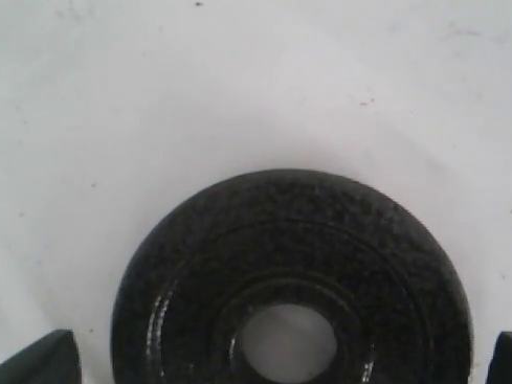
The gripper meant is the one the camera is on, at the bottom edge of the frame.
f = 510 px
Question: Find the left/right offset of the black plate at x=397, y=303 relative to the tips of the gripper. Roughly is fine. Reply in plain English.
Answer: 3 centimeters to the right to line up with the black plate at x=397, y=303.

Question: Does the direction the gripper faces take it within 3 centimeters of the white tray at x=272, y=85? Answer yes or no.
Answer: no

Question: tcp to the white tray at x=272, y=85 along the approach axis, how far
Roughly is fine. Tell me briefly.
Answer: About 4 centimeters, forward only.

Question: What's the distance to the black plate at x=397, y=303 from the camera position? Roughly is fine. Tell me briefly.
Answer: It's about 13 centimeters away.

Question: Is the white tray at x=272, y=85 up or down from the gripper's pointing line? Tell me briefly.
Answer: Move up.

